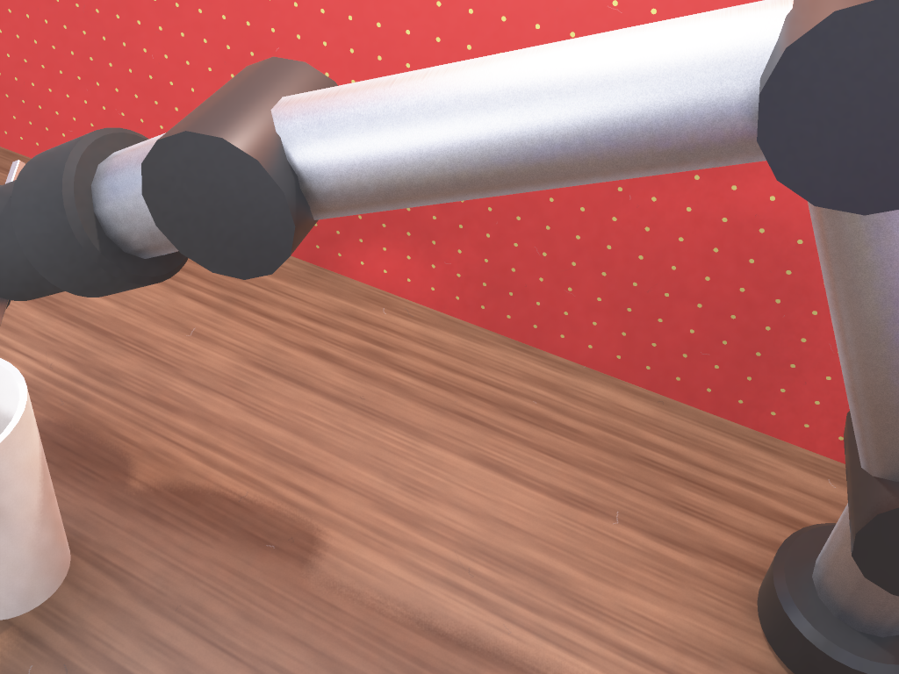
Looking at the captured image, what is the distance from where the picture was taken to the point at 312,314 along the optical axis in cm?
57.2

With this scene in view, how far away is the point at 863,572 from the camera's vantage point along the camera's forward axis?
1.075 feet

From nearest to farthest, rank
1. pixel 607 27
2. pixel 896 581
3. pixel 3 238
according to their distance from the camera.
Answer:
pixel 896 581 → pixel 3 238 → pixel 607 27

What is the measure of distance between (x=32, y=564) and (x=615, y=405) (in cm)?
32.9

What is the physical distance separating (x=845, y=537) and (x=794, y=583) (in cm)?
4.1

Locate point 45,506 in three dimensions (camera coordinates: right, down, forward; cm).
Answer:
(-18.3, 7.7, 37.8)

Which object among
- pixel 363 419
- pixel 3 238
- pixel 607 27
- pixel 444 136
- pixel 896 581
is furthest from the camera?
pixel 363 419

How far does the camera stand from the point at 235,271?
0.316 meters

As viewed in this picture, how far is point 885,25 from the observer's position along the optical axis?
0.672ft

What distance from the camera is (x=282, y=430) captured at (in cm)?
49.1

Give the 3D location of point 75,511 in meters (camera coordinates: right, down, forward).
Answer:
(-0.199, 0.093, 0.444)

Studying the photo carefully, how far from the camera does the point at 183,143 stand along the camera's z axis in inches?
11.20

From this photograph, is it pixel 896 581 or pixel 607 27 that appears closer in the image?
pixel 896 581

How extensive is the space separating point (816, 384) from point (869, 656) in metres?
0.155

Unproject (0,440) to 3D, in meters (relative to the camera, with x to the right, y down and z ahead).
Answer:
(-0.179, 0.041, 0.332)

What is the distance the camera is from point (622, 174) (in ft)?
0.872

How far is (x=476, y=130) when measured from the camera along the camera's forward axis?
265 mm

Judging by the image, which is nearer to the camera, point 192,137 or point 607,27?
point 192,137

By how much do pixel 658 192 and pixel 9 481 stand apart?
0.338 metres

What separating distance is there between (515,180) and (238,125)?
9.7cm

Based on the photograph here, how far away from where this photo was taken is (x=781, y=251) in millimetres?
428

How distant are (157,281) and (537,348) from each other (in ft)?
0.874
